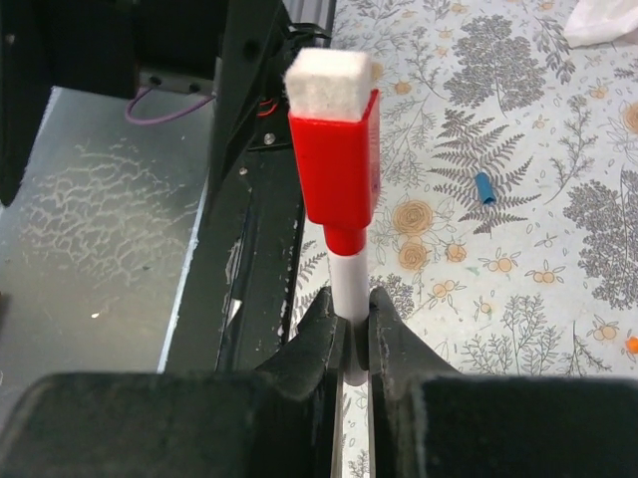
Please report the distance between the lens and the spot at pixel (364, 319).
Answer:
11.3 cm
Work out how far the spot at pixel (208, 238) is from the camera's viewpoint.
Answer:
49.0 cm
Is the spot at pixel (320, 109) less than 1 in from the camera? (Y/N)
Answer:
N
